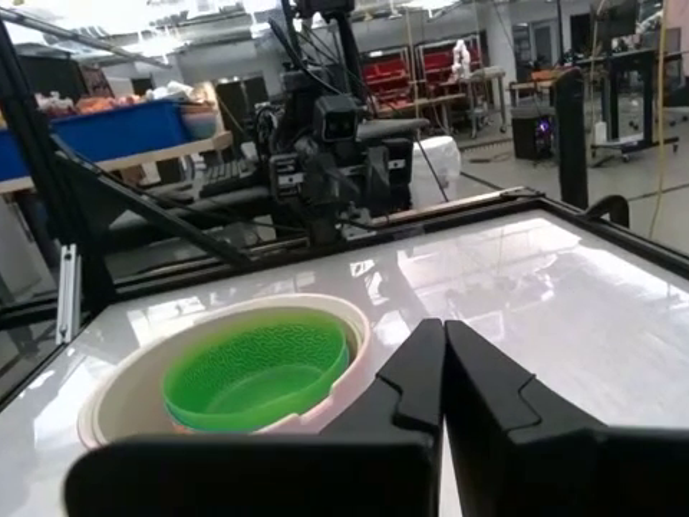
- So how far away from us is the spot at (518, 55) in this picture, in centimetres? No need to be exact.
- ~416 centimetres.
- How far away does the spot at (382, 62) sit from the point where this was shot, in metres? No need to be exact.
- ~4.10 metres.
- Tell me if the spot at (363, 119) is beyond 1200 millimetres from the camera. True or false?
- False.
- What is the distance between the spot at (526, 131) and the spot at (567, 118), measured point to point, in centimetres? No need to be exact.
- ~91 centimetres.
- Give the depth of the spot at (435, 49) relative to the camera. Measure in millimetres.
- ~4150 millimetres.
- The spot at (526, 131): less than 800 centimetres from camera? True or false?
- True.
